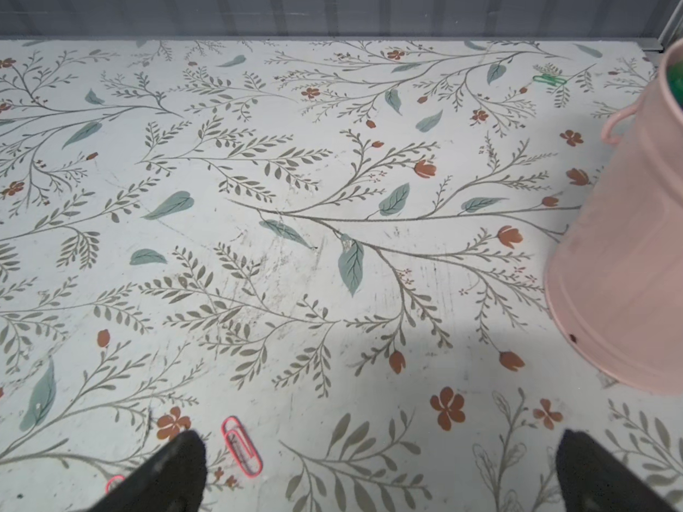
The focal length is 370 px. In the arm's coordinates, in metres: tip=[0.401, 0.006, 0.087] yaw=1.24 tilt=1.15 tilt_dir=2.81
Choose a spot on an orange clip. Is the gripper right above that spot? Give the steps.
Orange clip: at (244, 452)
Where the gripper would land: (386, 495)
Gap right in the picture ≈ -0.063 m
Gap up in the picture ≈ 0.014 m
Picture right, in the arm's axes = (cos(yaw), sin(yaw)) = (cos(1.24), sin(1.24)) = (0.325, 0.946)
Picture up, in the arm's axes = (-sin(yaw), cos(yaw)) = (-0.946, 0.325)
Move = gap right · picture right + gap up · picture up = -0.063 · (0.325, 0.946) + 0.014 · (-0.946, 0.325) = (-0.034, -0.055) m
New position = tip + move = (0.401, 0.006) + (-0.034, -0.055) = (0.367, -0.049) m
Length of the move = √((-0.034)² + (-0.055)²) = 0.065 m
Lined up (within 0.02 m)? 0.065 ≥ 0.02, so no
